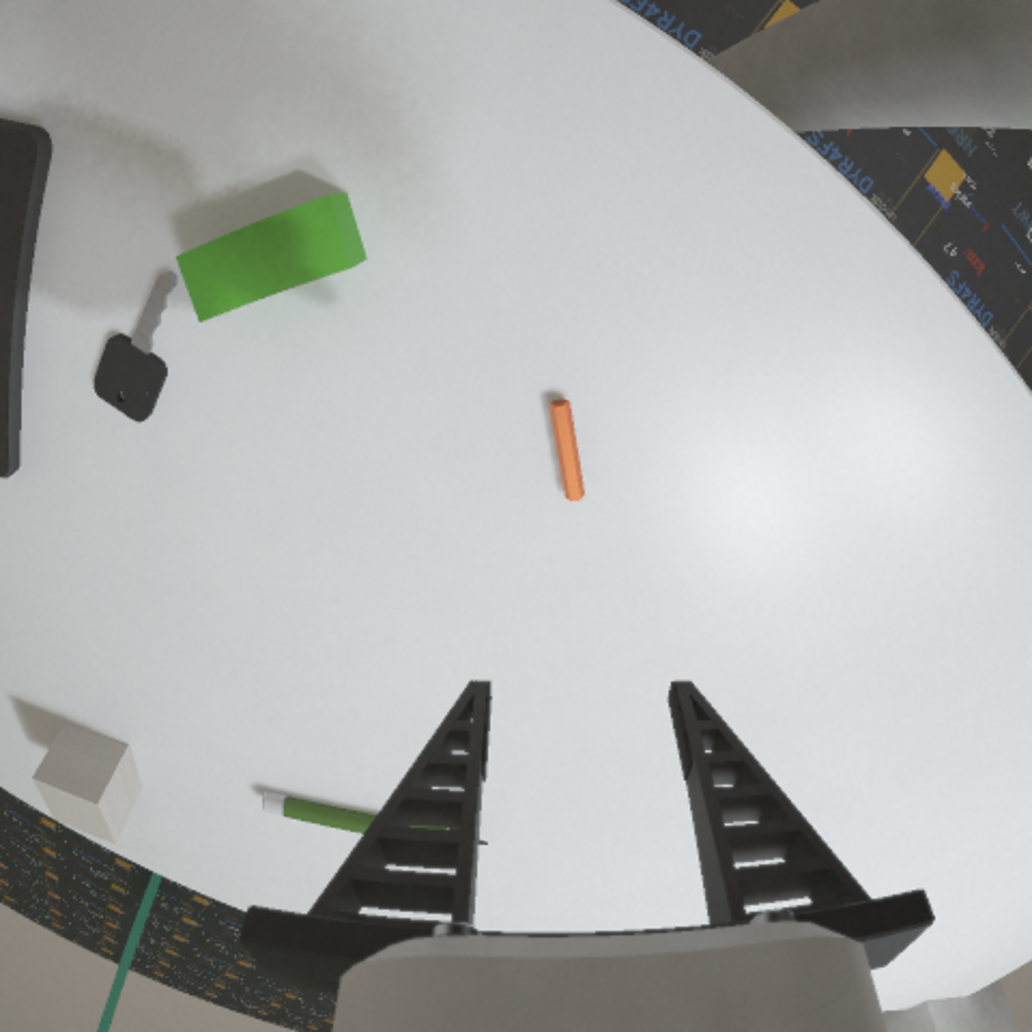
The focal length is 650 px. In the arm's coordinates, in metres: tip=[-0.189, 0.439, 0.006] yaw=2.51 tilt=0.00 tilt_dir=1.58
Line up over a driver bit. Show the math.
Driver bit: at (566, 448)
Where the gripper would land: (560, 448)
Gap right in the image ≈ 0.002 m
Gap up in the image ≈ 0.000 m
Image right, in the arm's axes = (cos(yaw), sin(yaw)) = (cos(2.51), sin(2.51)) = (-0.807, 0.590)
Image up, in the arm's axes = (-sin(yaw), cos(yaw)) = (-0.590, -0.807)
Move = gap right · image right + gap up · image up = 0.002 · (-0.807, 0.590) + 0.000 · (-0.590, -0.807) = (-0.002, 0.001) m
Goal = tip + move = (-0.189, 0.439) + (-0.002, 0.001) = (-0.191, 0.440) m
Distance to move = √((-0.002)² + 0.001²) = 0.002 m
Lined up already (within 0.02 m)? 0.002 < 0.02, so yes
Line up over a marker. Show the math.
Marker: at (323, 813)
Where the gripper would land: (560, 448)
Gap right in the image ≈ -0.116 m
Gap up in the image ≈ -0.209 m
Image right, in the arm's axes = (cos(yaw), sin(yaw)) = (cos(2.51), sin(2.51)) = (-0.807, 0.590)
Image up, in the arm's axes = (-sin(yaw), cos(yaw)) = (-0.590, -0.807)
Move = gap right · image right + gap up · image up = -0.116 · (-0.807, 0.590) + (-0.209) · (-0.590, -0.807) = (0.217, 0.100) m
Goal = tip + move = (-0.189, 0.439) + (0.217, 0.100) = (0.028, 0.539) m
Distance to move = √(0.217² + 0.100²) = 0.239 m
Lined up already (within 0.02 m)? 0.239 ≥ 0.02, so no
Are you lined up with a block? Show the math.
Block: at (271, 256)
Where the gripper would land: (560, 448)
Gap right in the image ≈ -0.081 m
Gap up in the image ≈ 0.066 m
Image right, in the arm's axes = (cos(yaw), sin(yaw)) = (cos(2.51), sin(2.51)) = (-0.807, 0.590)
Image up, in the arm's axes = (-sin(yaw), cos(yaw)) = (-0.590, -0.807)
Move = gap right · image right + gap up · image up = -0.081 · (-0.807, 0.590) + 0.066 · (-0.590, -0.807) = (0.026, -0.101) m
Goal = tip + move = (-0.189, 0.439) + (0.026, -0.101) = (-0.163, 0.338) m
Distance to move = √(0.026² + (-0.101)²) = 0.104 m
Lined up (within 0.02 m)? 0.104 ≥ 0.02, so no
